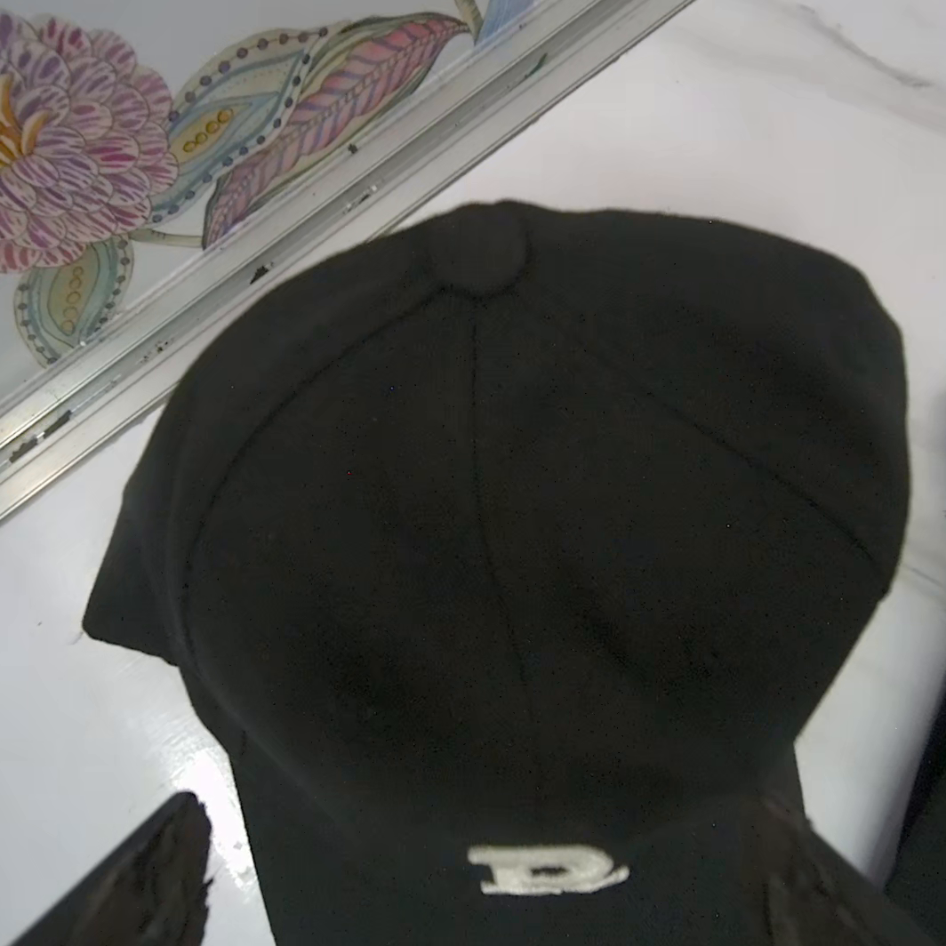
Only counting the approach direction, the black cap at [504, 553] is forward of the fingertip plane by 21 millimetres.
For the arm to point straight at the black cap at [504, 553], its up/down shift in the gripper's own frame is 35 millimetres up.
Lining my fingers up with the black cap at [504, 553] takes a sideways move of 5 millimetres to the right.
